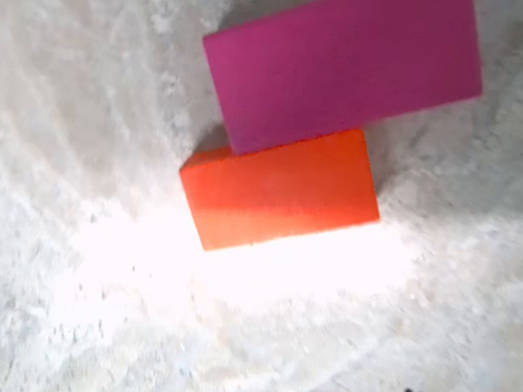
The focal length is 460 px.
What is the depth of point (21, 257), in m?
0.16
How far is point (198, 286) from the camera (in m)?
0.15
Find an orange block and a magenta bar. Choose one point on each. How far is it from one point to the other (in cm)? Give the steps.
Orange block: pixel (279, 188), depth: about 12.2 cm
Magenta bar: pixel (346, 53), depth: about 10.8 cm
Offset in the image plane: about 3.3 cm
Depth offset = 12.2 - 10.8 = 1.4 cm
Total distance = sqrt(offset in the image plane^2 + depth offset^2) = sqrt(3.3^2 + 1.4^2) = 3.6 cm
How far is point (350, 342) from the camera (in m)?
0.15
